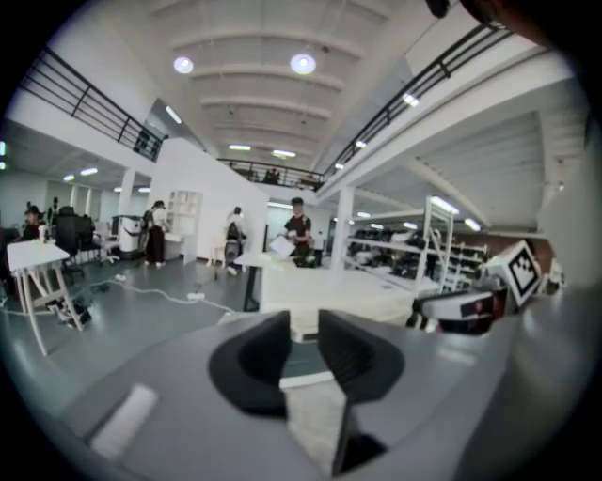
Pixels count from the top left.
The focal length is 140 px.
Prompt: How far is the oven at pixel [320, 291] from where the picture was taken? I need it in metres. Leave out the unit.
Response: 0.307

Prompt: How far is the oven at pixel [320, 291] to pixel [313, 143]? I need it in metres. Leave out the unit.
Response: 7.802

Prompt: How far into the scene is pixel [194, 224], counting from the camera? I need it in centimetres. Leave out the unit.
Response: 310.8

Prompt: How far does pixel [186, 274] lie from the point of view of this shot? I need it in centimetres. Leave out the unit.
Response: 232.5

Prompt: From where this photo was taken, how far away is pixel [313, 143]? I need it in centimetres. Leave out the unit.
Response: 624.9

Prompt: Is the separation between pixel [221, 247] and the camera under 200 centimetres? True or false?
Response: False

